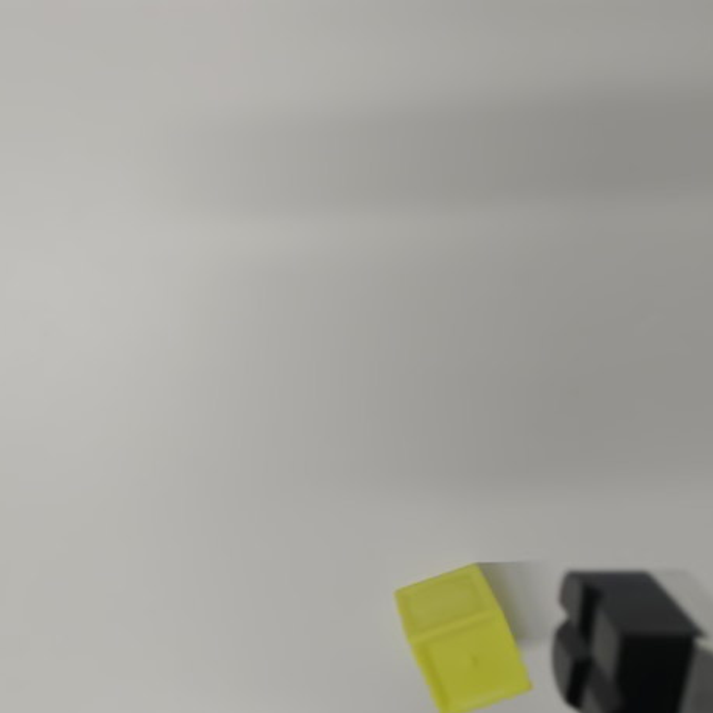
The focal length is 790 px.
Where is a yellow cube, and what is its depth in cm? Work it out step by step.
Position in the image: (458, 634)
Edge pixels: (416, 658), (506, 624)
Size in the image = sqrt((506 - 416)^2 + (658 - 624)^2) = 96 px
Real size: about 5.3 cm
Distance = focal length * real size / size in the image = 790 * 5.3 / 96 = 43.6 cm
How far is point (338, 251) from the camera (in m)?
0.447
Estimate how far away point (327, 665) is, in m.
0.500
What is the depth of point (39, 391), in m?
0.471
